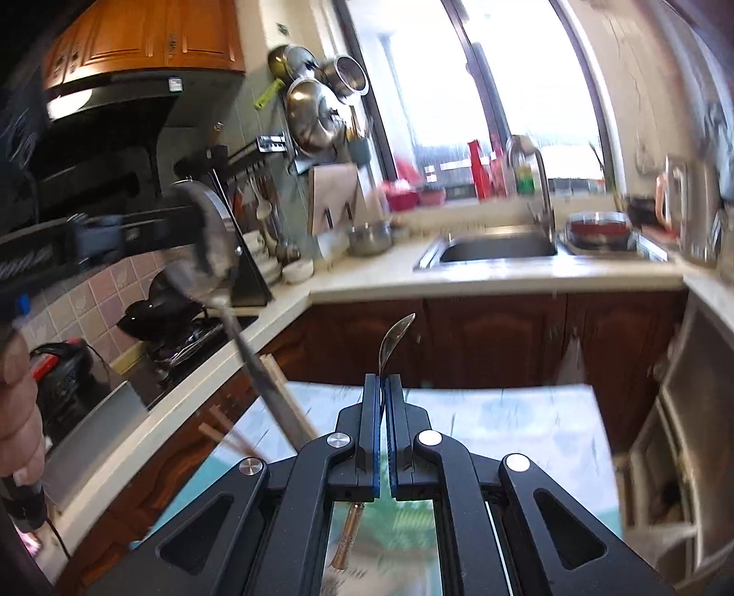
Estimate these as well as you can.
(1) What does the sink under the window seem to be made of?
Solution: Stainless steel
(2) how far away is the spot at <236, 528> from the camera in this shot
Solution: 4.4 cm
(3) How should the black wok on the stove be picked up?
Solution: Check that it has cooled, then lift it by its handle and keep it level.
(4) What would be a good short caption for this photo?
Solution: Gripper holding a spoon in a home kitchen
